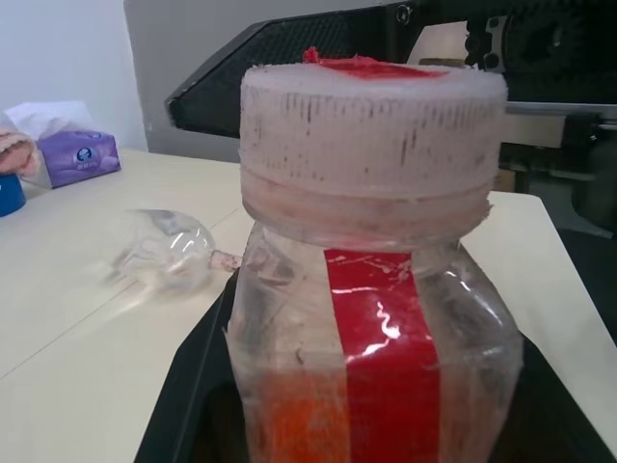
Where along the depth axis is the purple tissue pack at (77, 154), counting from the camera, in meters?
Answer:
0.612 m
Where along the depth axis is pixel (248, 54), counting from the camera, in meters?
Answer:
0.091 m
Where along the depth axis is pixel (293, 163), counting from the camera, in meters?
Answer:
0.057 m
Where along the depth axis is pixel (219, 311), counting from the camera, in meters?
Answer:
0.073 m
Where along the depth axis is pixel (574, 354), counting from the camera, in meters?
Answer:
0.261 m
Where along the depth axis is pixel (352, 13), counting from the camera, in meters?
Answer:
0.099 m
